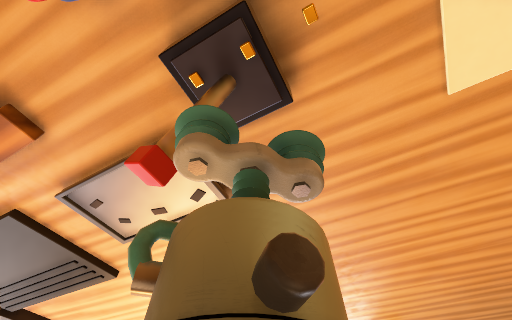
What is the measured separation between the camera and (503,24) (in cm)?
29.0

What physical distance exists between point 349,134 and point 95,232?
0.549 m

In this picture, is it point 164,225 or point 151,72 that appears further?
point 151,72

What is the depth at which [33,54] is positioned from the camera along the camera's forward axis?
0.318m

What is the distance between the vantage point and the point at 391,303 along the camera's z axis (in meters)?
0.742

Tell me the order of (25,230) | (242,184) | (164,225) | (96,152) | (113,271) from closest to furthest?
(164,225) < (242,184) < (96,152) < (25,230) < (113,271)

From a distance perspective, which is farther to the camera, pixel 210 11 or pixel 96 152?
pixel 96 152

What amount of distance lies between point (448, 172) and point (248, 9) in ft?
1.377

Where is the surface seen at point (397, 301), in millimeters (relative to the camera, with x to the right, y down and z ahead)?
(412, 412, 734)

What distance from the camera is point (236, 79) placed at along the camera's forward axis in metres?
0.285

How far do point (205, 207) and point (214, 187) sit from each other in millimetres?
367

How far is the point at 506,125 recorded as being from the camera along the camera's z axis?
375mm

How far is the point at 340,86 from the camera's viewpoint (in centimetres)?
34.0

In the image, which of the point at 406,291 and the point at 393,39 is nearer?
the point at 393,39

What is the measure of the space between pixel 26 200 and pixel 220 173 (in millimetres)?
567

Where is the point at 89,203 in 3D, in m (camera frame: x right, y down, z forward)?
(-0.310, 0.081, 0.469)

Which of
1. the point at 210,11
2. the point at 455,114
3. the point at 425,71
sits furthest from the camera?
the point at 455,114

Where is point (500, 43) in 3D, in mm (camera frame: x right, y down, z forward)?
(293, -139, 302)

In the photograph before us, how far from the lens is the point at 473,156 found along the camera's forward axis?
41.0 centimetres

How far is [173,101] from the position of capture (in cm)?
35.5

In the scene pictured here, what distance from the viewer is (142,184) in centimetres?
43.8

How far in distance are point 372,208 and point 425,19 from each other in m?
0.325

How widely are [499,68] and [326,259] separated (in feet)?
1.351
